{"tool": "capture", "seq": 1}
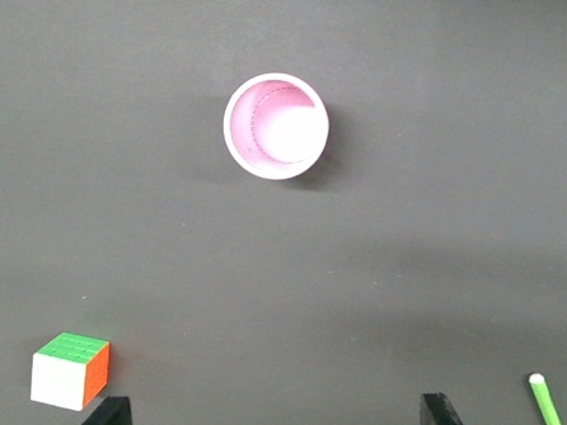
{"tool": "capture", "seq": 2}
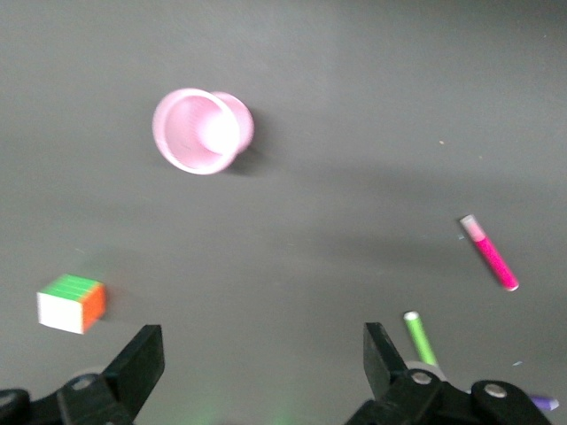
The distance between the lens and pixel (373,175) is 0.462 m.
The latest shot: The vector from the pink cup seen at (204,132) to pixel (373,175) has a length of 0.234 m.
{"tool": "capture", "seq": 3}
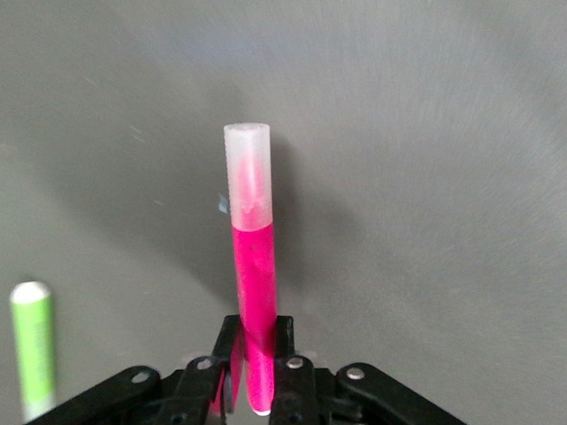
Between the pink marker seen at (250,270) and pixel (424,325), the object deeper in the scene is pixel (424,325).
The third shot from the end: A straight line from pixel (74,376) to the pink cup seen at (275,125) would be 0.353 m long.
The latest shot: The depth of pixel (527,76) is 0.119 m.
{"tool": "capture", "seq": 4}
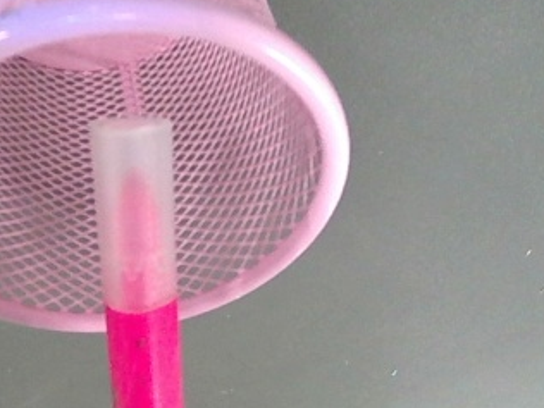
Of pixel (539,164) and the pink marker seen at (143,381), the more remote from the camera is pixel (539,164).
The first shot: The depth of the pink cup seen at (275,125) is 0.516 m.
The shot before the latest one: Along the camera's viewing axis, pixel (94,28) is 0.149 m out.
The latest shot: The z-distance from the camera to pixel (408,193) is 0.306 m.
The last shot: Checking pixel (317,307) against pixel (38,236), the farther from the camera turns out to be pixel (317,307).
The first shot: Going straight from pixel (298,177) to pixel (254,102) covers 0.099 m.
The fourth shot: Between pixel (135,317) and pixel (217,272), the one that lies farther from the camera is pixel (217,272).
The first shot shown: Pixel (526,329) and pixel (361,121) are 0.292 m apart.
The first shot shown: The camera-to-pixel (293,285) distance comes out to 0.552 m.
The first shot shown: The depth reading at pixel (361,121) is 0.511 m.
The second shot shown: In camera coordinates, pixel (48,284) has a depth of 0.580 m.
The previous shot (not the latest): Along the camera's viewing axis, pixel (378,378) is 0.109 m out.
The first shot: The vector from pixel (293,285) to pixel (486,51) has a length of 0.315 m.
